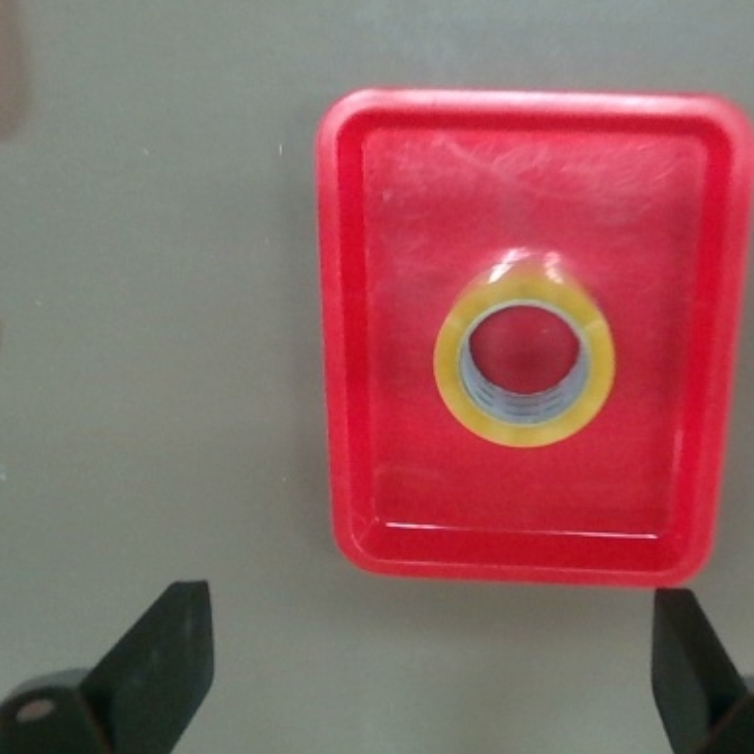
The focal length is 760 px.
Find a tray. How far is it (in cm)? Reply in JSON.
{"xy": [350, 350], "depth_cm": 50.0}
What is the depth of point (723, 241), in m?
0.47
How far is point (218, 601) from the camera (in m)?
0.59
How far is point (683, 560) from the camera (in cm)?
52.3
